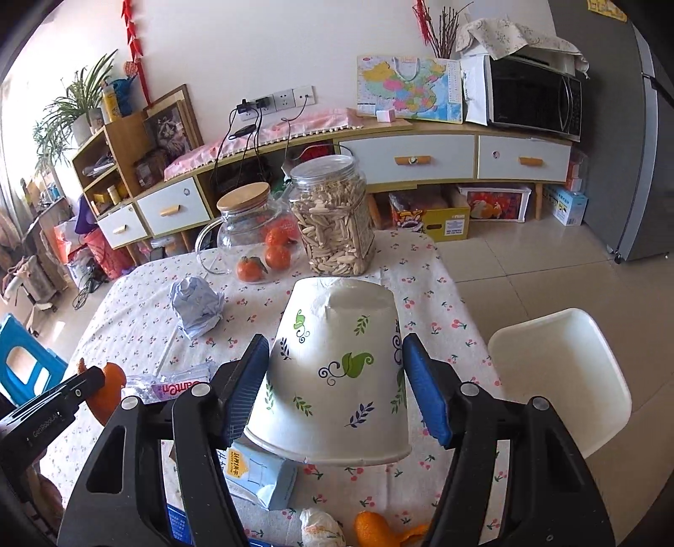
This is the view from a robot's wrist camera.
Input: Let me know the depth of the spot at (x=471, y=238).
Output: 88.7 cm
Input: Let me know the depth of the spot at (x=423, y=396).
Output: 8.6 cm
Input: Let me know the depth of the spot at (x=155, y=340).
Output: 32.6 cm
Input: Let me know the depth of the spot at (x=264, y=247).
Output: 36.9 cm
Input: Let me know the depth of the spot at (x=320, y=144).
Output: 81.1 cm
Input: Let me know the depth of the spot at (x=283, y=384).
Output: 9.9 cm
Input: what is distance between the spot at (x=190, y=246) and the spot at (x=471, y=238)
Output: 121.8 cm
